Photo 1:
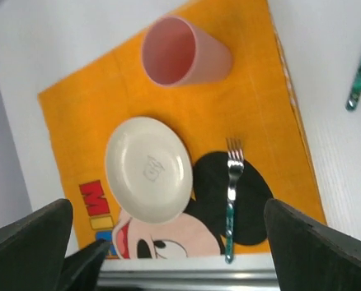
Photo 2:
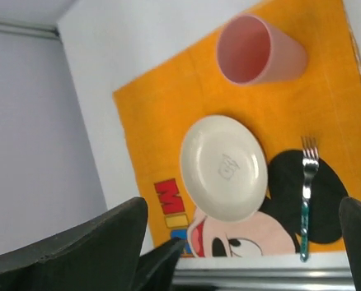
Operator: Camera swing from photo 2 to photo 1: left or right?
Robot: right
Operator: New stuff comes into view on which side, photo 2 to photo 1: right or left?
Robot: right
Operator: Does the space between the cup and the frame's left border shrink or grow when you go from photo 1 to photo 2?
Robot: grow
